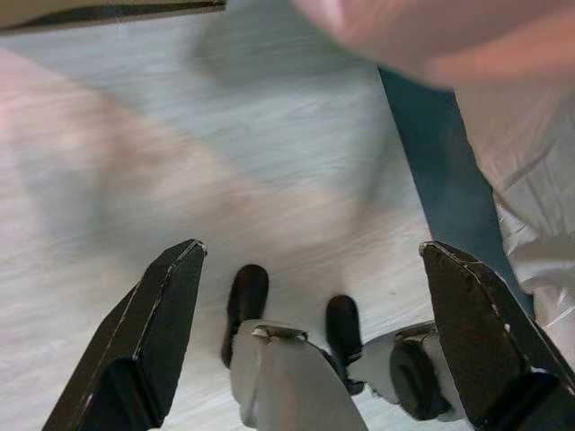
Who's farther from the camera here, the spot at pixel 318,250 or the spot at pixel 524,138? Reply in plain English.
Answer:
Measured from the camera, the farther of the spot at pixel 318,250 and the spot at pixel 524,138 is the spot at pixel 318,250.
Hey, which is nearer the camera, the spot at pixel 192,259 or the spot at pixel 106,391? Reply in plain English.
Answer:
Checking the spot at pixel 192,259 against the spot at pixel 106,391, the one with less depth is the spot at pixel 106,391.
How far is the spot at pixel 106,391 from the spot at pixel 172,123? Reply in plain English.
Answer:
The actual distance between the spot at pixel 106,391 and the spot at pixel 172,123 is close to 67 centimeters.
How do the spot at pixel 174,289 and the spot at pixel 172,123 compare, which is closer to the camera? Reply in plain English.
Answer:
The nearer to the camera, of the spot at pixel 174,289 and the spot at pixel 172,123, is the spot at pixel 174,289.
I'd like to know the distance between the spot at pixel 192,259 and the spot at pixel 318,250. Reply in plain English.
Answer:
The vector from the spot at pixel 192,259 to the spot at pixel 318,250 has a length of 61 centimeters.
I'm wondering how far the spot at pixel 524,138 is from the spot at pixel 174,289. Reply in plain English.
Answer:
Straight-line distance, the spot at pixel 174,289 to the spot at pixel 524,138: 52 centimeters.
